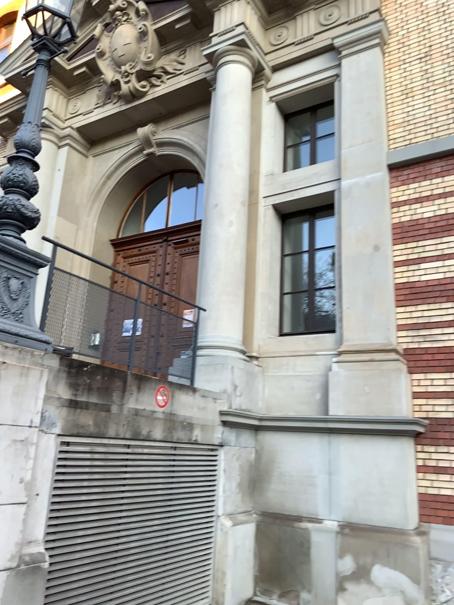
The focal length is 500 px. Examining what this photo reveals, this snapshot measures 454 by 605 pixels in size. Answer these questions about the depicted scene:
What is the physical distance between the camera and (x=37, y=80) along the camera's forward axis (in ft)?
13.7

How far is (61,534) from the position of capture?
3508mm

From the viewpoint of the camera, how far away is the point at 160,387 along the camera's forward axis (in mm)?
4531

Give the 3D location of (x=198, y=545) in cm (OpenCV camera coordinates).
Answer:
(-26, 241, 483)

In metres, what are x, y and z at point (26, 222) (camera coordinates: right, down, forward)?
(-1.52, -0.56, 3.81)

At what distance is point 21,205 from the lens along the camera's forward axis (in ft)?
12.5

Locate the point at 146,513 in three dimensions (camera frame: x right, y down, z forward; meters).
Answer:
(-0.67, 1.84, 4.25)

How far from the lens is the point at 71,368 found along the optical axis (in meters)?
3.67

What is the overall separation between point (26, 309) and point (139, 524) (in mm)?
2016

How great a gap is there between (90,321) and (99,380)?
0.83m

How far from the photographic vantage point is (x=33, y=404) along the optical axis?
330cm

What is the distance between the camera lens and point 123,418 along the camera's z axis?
4133 millimetres

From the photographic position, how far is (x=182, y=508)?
467 cm

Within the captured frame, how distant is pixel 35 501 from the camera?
3287 millimetres
